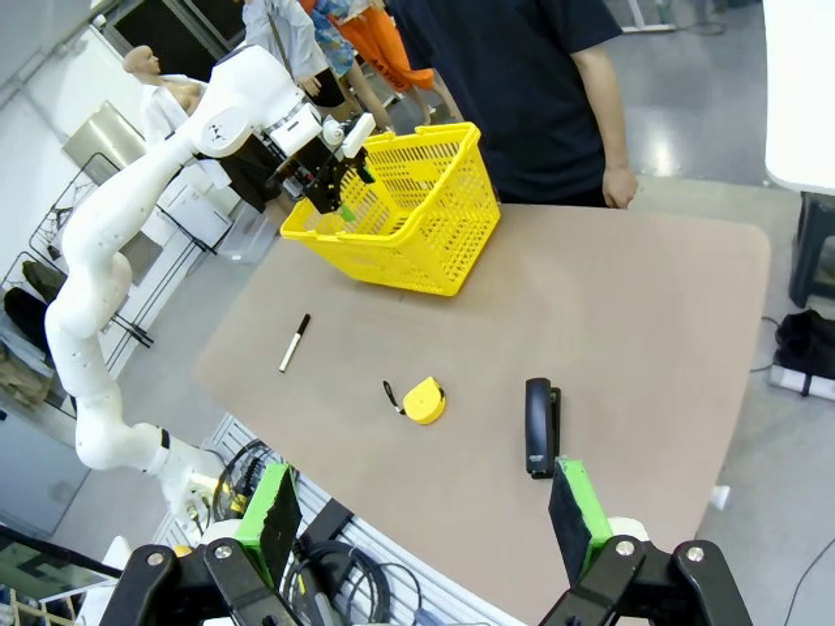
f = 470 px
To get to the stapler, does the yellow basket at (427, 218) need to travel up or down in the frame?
Down
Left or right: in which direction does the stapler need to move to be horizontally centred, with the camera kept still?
Left
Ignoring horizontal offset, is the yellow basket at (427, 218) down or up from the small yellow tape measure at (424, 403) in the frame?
Up
